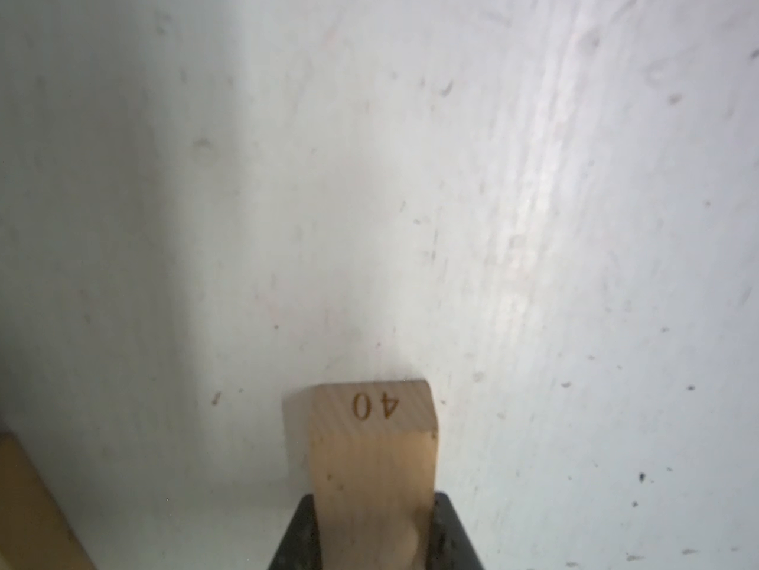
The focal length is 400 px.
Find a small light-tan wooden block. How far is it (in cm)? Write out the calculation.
Position in the image: (373, 422)
Edge pixels: (316, 514), (430, 514)
Span in the image = 430 - 316 = 114 px
Physical span ≈ 2.3 cm
Depth = focal length * physical span / span in the image = 400 * 2.3 / 114 = 8.1 cm
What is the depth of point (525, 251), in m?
0.068
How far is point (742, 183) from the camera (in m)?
0.065
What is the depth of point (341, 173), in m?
0.061
